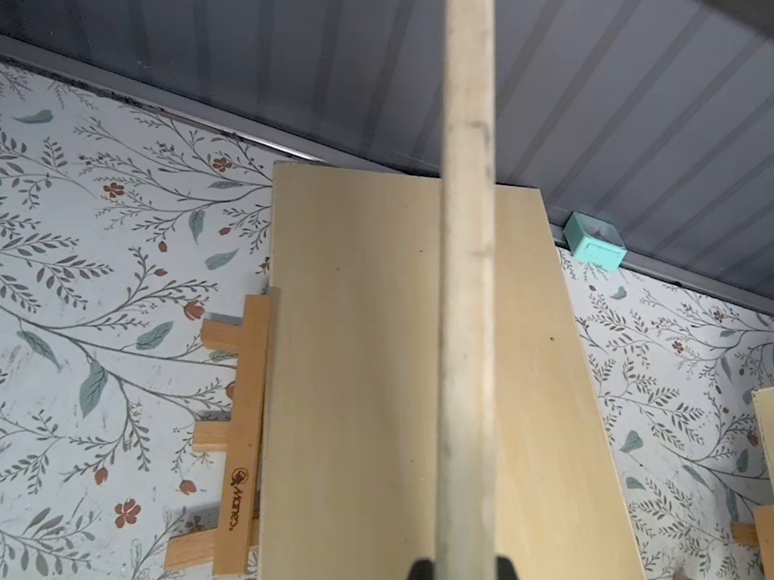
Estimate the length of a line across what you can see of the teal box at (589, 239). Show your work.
Physical size ≈ 7.4 cm
Endpoints: (563, 231), (625, 252)
Apparent size = √((625 − 563)² + (252 − 231)²) = 65 px
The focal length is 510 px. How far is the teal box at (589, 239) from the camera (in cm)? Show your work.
Depth = focal length × physical size / apparent size = 510 × 7.4 / 65 = 58.1 cm
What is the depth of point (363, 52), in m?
0.47
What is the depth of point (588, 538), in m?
0.41
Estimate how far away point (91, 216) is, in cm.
43.5
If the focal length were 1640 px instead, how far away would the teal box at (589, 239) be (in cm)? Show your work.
Depth = focal length × physical size / apparent size = 1640 × 7.4 / 65 = 186.7 cm
